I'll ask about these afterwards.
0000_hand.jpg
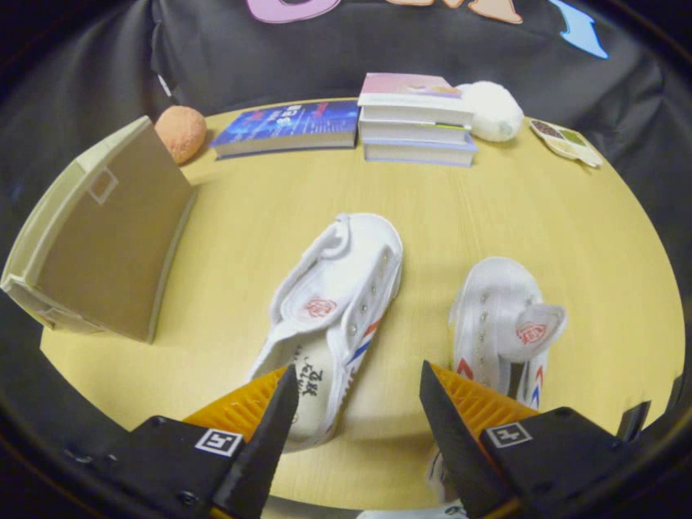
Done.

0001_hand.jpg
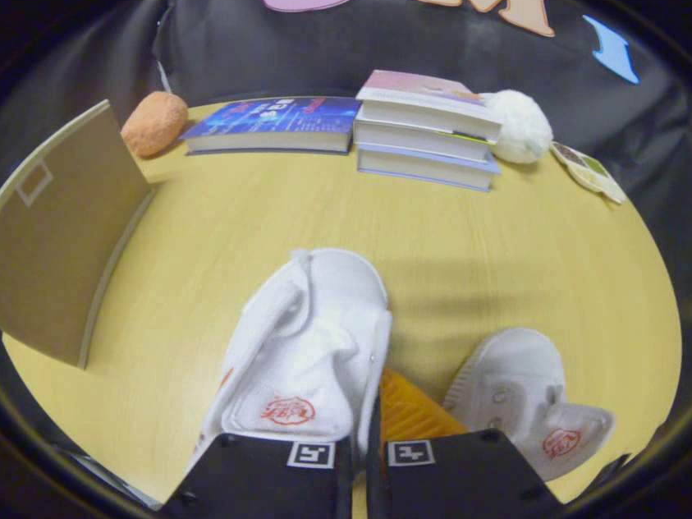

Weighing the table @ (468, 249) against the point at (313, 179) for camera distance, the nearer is the table @ (468, 249).
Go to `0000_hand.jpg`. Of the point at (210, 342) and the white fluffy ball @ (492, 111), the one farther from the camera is the white fluffy ball @ (492, 111).
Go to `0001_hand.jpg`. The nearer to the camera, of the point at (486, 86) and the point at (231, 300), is the point at (231, 300).
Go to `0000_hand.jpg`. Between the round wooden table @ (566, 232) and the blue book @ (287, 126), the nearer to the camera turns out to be the round wooden table.
